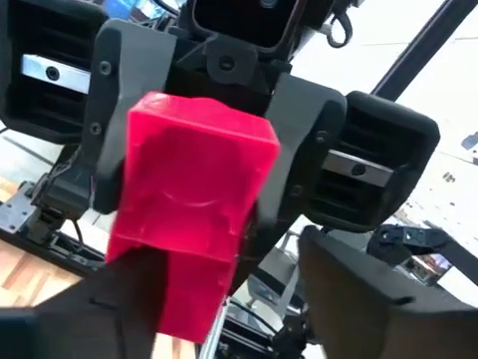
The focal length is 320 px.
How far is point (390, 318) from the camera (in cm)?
5.7
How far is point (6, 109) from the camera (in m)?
0.143
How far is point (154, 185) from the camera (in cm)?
8.6
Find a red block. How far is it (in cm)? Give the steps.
Pixel: (203, 148)
Edge pixels: (123, 192), (242, 236)
Size in the image = √((242 - 123)² + (236 - 192)²) = 127 px
Real size ≈ 3.4 cm
Distance = focal length × real size / size in the image = 320 × 3.4 / 127 = 8.6 cm
